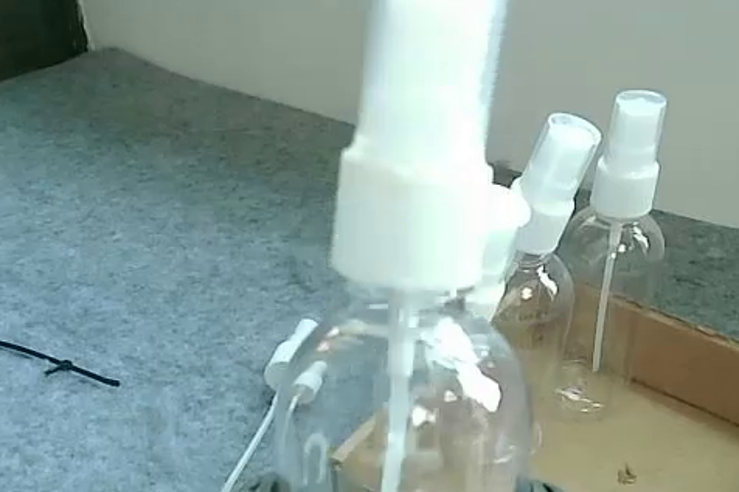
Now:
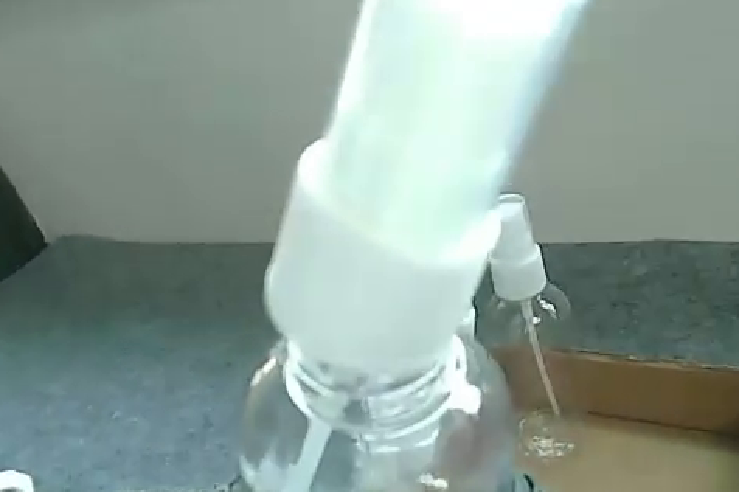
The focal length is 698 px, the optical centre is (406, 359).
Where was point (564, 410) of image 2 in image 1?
[605, 367]
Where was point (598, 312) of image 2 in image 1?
[660, 283]
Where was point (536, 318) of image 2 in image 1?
[623, 247]
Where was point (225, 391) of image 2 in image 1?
[241, 247]
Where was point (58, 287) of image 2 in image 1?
[88, 95]
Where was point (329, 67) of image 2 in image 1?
out of view
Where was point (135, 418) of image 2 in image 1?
[138, 245]
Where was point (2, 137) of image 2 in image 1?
out of view
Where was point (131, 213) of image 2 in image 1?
[187, 41]
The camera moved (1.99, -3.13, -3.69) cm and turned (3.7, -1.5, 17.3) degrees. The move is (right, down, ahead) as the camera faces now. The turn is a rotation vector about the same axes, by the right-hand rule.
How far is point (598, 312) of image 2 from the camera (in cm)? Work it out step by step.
In image 1: (660, 283)
Lens distortion: small
With the camera's turn undone = (660, 283) rotated by (-3.7, 1.5, -17.3) degrees = (651, 252)
Shift in y = 252 - 312 = -60 px
Pixels from centre = 252 - 359 = -107 px
Depth = (focal length * move down - pixels from centre * move ahead) / shift = (698 * (-3.13) - (-107) * (-3.69)) / (-60) = (-2184.74 - 394.83) / (-60) = -2579.57 / (-60) = 43.0 cm
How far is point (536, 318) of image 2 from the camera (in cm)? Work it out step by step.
In image 1: (623, 247)
Lens distortion: small
With the camera's turn undone = (623, 247) rotated by (-3.7, 1.5, -17.3) degrees = (604, 230)
Shift in y = 230 - 318 = -88 px
Pixels from centre = 230 - 359 = -129 px
Depth = (focal length * move down - pixels from centre * move ahead) / shift = (698 * (-3.13) - (-129) * (-3.69)) / (-88) = (-2184.74 - 476.01) / (-88) = -2660.75 / (-88) = 30.2 cm
